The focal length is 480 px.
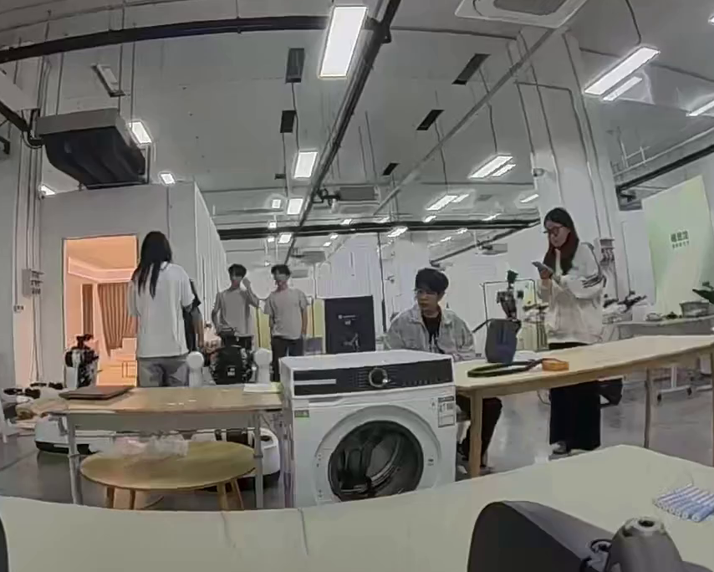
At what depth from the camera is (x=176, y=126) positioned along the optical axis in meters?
8.763

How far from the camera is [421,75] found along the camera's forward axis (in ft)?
27.264

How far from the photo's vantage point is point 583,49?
7365 millimetres

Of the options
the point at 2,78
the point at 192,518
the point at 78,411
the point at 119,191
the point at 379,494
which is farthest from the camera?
the point at 119,191

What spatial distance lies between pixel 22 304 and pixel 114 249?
157.2 centimetres

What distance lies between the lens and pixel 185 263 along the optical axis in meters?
6.232

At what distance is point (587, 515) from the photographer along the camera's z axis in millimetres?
862

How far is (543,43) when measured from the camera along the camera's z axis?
5.432 m

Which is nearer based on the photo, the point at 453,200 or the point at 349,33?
the point at 349,33

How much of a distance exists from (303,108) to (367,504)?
351.15 inches

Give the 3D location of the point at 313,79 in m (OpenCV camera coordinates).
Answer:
(-0.632, -3.655, 7.973)

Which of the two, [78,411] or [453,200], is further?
[453,200]

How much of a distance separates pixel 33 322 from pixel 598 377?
21.072 ft

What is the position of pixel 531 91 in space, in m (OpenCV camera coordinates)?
(2.904, -2.996, 7.013)

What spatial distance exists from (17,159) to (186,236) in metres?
2.662

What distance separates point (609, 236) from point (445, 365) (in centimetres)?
609.6

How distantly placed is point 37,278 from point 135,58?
3.789 metres

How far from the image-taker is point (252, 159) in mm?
9899

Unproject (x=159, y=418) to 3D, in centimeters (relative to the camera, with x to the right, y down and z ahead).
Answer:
(-65.5, 46.0, 147.9)

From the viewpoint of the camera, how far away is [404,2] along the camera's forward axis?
6096mm

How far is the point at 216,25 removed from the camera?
3855 mm

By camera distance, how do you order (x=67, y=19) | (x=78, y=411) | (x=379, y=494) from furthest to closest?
(x=67, y=19)
(x=379, y=494)
(x=78, y=411)
